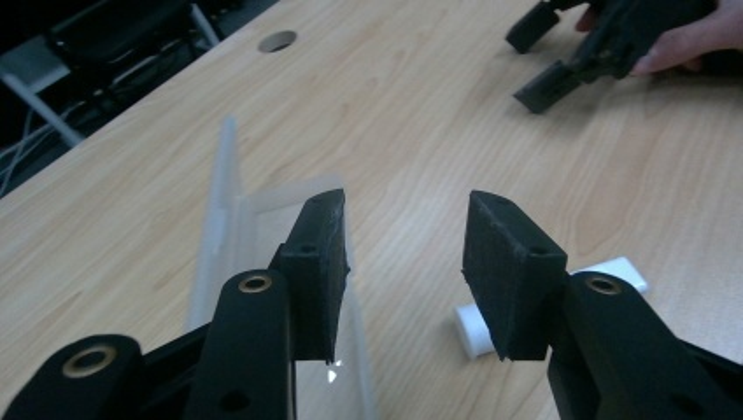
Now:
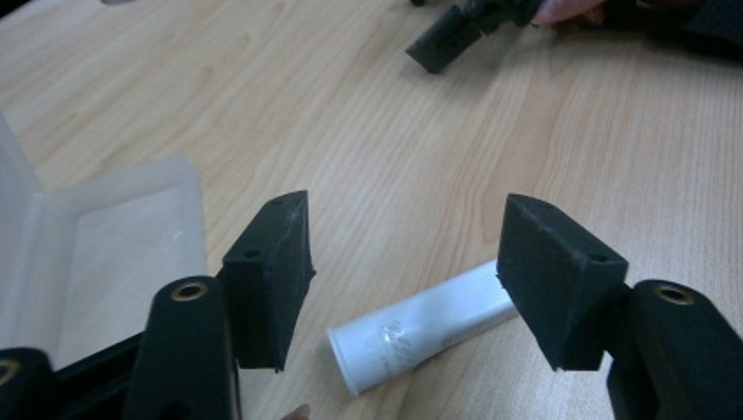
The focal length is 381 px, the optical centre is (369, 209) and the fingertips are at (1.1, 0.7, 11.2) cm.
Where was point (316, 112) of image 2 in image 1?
[435, 143]
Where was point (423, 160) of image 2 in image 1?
[526, 186]
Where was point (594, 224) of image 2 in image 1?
[680, 249]
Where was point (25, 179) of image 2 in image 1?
[232, 182]
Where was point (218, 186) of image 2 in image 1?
[358, 198]
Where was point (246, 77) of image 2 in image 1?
[376, 113]
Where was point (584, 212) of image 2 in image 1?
[671, 238]
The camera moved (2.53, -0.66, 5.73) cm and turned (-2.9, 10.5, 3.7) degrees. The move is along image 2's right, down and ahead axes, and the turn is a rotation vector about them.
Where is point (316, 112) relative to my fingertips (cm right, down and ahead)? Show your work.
In image 1: (435, 143)
Lens distortion: small
Without the rotation = (435, 143) rotated by (2.9, -10.5, -3.7) degrees = (360, 122)
Disparity in x = 360 - 316 = 44 px
Pixels from centre = 360 - 369 = -9 px
Depth = (focal length * move right - pixels from centre * move ahead) / disparity = (381 * 2.53 - (-9) * 5.73) / 44 = (963.93 - (-51.57)) / 44 = 1015.5 / 44 = 23.1 cm
Right of the camera = (x - centre x) * depth / focal length = (316 - 369) * 23.1 / 381 = -3.2 cm
Down from the camera = (y - centre y) * depth / focal length = (112 - 209) * 23.1 / 381 = -5.9 cm
From the fingertips = (right, down, depth) - fingertips = (-3.2, -5.9, 23.1) - (1.1, 0.7, 11.2) = (-4.3, -6.6, 11.9) cm
Between the fingers? no
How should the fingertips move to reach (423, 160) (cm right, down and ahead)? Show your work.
In image 1: (526, 186)
Lens distortion: small
Without the rotation = (526, 186) rotated by (2.9, -10.5, -3.7) degrees = (448, 161)
Disparity in x = 448 - 423 = 25 px
Pixels from centre = 448 - 369 = 79 px
Depth = (focal length * move right - pixels from centre * move ahead) / disparity = (381 * 2.53 - 79 * 5.73) / 25 = (963.93 - 452.67) / 25 = 511.26 / 25 = 20.5 cm
Right of the camera = (x - centre x) * depth / focal length = (423 - 369) * 20.5 / 381 = 2.9 cm
Down from the camera = (y - centre y) * depth / focal length = (160 - 209) * 20.5 / 381 = -2.6 cm
From the fingertips = (right, down, depth) - fingertips = (2.9, -2.6, 20.5) - (1.1, 0.7, 11.2) = (1.8, -3.3, 9.3) cm
Between the fingers? no
